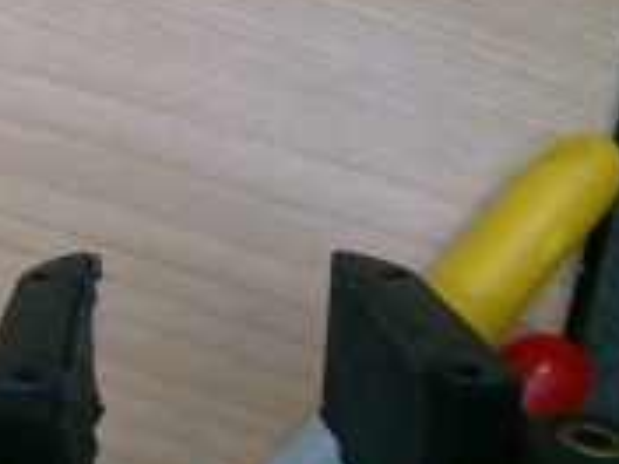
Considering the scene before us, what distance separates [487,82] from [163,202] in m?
0.071

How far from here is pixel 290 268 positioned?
0.504 ft

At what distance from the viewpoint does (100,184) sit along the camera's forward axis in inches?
5.98

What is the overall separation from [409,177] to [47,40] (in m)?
0.081

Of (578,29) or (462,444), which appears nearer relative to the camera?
(462,444)

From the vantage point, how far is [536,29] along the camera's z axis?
17.5 cm

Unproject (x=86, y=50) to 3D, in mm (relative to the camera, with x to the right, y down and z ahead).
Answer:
(-48, -39, 159)

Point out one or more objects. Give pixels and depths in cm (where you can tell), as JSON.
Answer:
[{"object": "red-capped marker", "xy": [539, 370]}, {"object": "yellow-capped marker", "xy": [529, 226], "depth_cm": 14.5}]

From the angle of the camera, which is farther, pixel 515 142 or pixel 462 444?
pixel 515 142

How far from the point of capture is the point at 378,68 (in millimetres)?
167

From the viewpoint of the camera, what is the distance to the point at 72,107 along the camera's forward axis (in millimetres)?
155

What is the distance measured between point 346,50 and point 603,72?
0.052 m

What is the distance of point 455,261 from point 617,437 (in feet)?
0.235

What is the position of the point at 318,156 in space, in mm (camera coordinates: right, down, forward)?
(1, -15, 160)

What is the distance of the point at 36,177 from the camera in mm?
150

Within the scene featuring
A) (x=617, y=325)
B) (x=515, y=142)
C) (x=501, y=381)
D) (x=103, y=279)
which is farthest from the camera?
(x=617, y=325)

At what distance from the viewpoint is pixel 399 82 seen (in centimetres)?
16.7

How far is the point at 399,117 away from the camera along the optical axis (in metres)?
0.165
